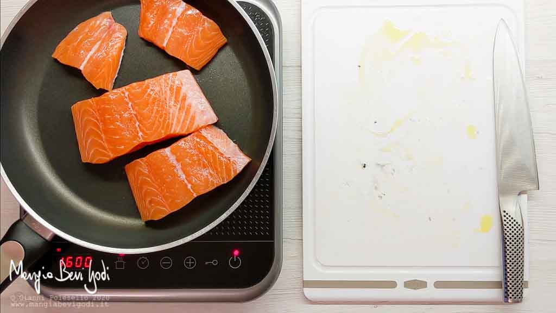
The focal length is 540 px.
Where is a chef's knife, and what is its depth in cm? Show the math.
Location: (513, 155)
Opposite edges: (502, 19), (517, 300)
Size in the image = √((517 - 502)² + (300 - 19)²) = 281 px
Actual size ≈ 32.9 cm
Distance from the camera = focal length · actual size / size in the image = 540 · 32.9 / 281 = 63.2 cm
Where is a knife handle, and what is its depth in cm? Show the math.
Location: (512, 248)
Opposite edges: (511, 195), (514, 302)
Size in the image = √((514 - 511)² + (302 - 195)²) = 107 px
Actual size ≈ 12.4 cm
Distance from the camera = focal length · actual size / size in the image = 540 · 12.4 / 107 = 62.6 cm
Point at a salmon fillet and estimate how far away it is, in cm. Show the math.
Location: (140, 116)
Opposite edges: (76, 136), (204, 96)
Size in the image = √((204 - 76)² + (136 - 96)²) = 134 px
Actual size ≈ 15.0 cm
Distance from the camera = focal length · actual size / size in the image = 540 · 15.0 / 134 = 60.4 cm
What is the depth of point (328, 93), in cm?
64.8
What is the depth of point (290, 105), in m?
0.655
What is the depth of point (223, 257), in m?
0.632
